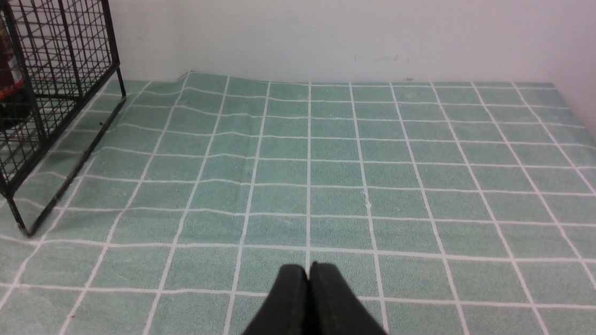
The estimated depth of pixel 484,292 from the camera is 10.4 centimetres.
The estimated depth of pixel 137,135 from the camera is 47.5 centimetres.
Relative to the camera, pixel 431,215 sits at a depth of 39.4 centimetres.
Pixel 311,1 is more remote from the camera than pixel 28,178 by 12.4 centimetres.
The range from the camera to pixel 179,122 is 49.6 centimetres.
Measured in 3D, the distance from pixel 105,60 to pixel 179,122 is 12.9 centimetres.
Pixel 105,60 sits 54.1 centimetres from the camera.
